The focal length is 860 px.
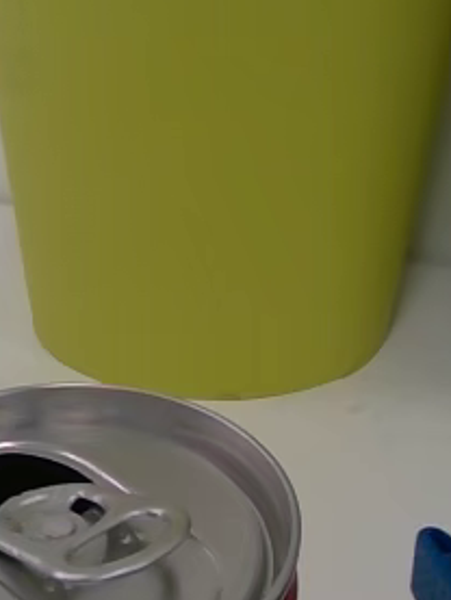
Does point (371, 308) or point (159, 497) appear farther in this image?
point (371, 308)

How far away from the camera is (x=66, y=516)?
0.092m

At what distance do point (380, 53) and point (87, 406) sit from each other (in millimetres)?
200

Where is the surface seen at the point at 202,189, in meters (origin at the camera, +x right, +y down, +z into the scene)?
(-0.008, -0.036, 0.285)

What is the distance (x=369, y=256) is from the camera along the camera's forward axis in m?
0.322

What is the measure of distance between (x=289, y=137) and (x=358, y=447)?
0.348 ft

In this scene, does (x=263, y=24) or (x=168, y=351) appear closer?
(x=263, y=24)

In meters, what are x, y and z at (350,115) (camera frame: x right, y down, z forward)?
(0.039, -0.059, 0.283)

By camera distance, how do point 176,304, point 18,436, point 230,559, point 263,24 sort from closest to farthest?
point 230,559 < point 18,436 < point 263,24 < point 176,304

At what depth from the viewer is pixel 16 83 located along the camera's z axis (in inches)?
11.56

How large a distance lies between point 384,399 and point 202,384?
0.068 m

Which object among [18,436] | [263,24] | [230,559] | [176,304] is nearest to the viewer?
[230,559]

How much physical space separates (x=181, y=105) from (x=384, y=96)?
0.068 m

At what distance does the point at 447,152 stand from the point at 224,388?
19.0cm

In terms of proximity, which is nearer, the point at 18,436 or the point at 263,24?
the point at 18,436

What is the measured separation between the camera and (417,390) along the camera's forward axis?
333mm

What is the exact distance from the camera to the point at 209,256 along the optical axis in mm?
296

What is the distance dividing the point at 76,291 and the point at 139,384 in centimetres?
4.3

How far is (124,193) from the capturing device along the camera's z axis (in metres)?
0.291

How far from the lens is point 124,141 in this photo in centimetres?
28.1

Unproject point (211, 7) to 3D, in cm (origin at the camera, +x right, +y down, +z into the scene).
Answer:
(-0.5, -8.6, 25.5)

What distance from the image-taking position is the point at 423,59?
0.294m

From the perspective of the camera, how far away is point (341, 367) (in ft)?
1.109
